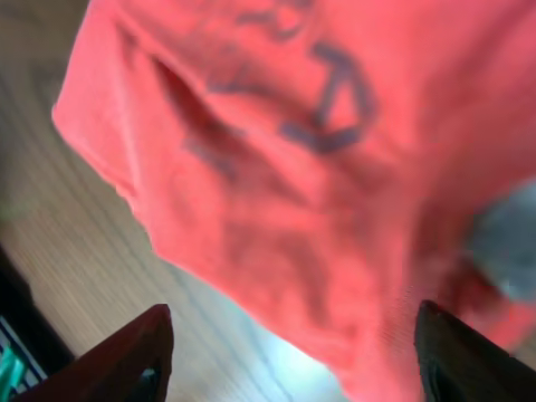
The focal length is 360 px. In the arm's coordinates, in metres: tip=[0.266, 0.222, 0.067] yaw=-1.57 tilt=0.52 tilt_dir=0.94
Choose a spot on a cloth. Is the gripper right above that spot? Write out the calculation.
Cloth: at (308, 130)
Going straight down, the gripper lands at: (363, 255)
Offset right in the image ≈ -0.028 m
Offset up in the image ≈ 0.057 m
Image right, in the arm's axes = (cos(yaw), sin(yaw)) = (cos(-1.57), sin(-1.57)) = (0.001, -1.000)
Image up, in the arm's axes = (-sin(yaw), cos(yaw)) = (1.000, 0.001)
Move = offset right * image right + offset up * image up = -0.028 * (0.001, -1.000) + 0.057 * (1.000, 0.001) = (0.057, 0.028) m
New position = tip + move = (0.266, 0.222) + (0.057, 0.028) = (0.323, 0.250) m
Length of the move = sqrt(0.057^2 + 0.028^2) = 0.064 m
Lined up (within 0.02 m)? 0.064 >= 0.02, so no
